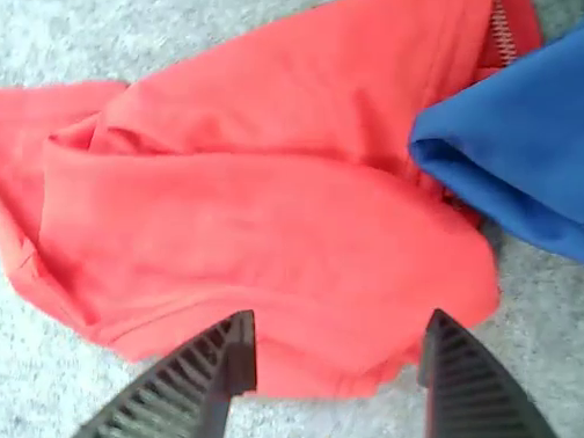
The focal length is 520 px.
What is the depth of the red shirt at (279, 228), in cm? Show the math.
Physical span ≈ 17.1 cm
Edge pixels: (231, 39), (323, 396)
Apparent span = √((323 - 231)² + (396 - 39)²) = 369 px
Distance from the camera = focal length · physical span / apparent span = 520 · 17.1 / 369 = 24.1 cm
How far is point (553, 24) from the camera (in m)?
0.218
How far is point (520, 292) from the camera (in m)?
0.236
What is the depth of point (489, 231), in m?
0.235
